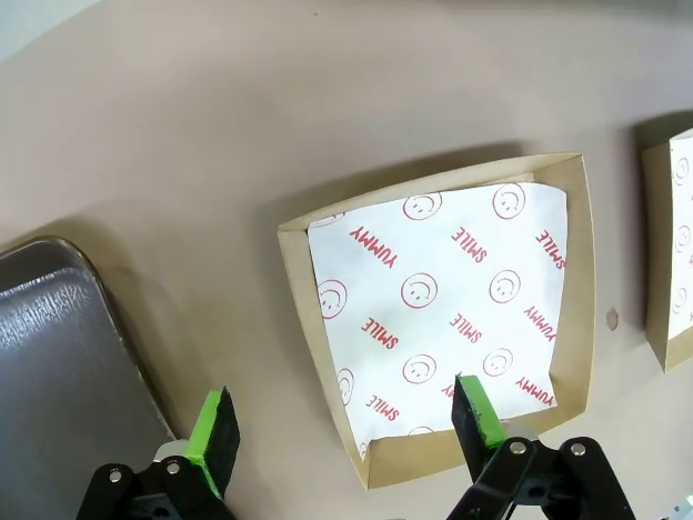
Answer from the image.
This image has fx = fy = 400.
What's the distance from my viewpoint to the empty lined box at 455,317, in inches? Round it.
~8 in

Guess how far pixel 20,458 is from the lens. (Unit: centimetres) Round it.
~20 cm

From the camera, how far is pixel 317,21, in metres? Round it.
~0.15 m

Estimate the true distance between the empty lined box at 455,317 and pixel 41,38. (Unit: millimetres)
~262 mm

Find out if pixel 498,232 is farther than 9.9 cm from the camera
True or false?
true

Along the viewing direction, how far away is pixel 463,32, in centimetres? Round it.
~16 cm

